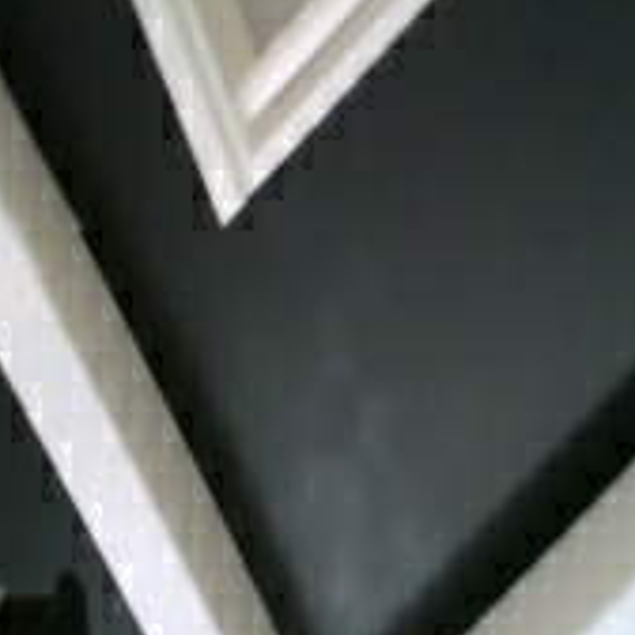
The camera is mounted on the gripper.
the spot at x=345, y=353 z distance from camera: 209 mm
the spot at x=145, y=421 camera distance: 200 mm
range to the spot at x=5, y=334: 180 mm
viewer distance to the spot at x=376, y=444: 214 mm
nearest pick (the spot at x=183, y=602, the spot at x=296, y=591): the spot at x=183, y=602
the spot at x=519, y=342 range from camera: 205 mm
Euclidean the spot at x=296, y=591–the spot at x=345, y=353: 57 mm
